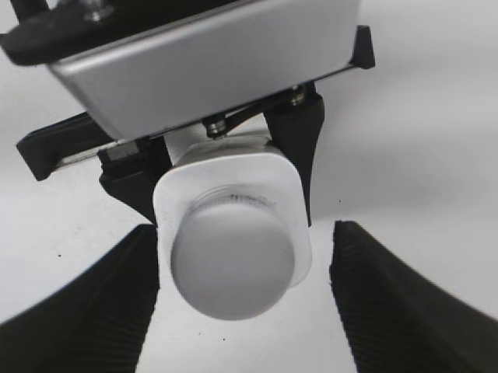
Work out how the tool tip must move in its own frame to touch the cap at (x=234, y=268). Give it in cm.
0.4 to the left; 0.3 down; 0.4 back
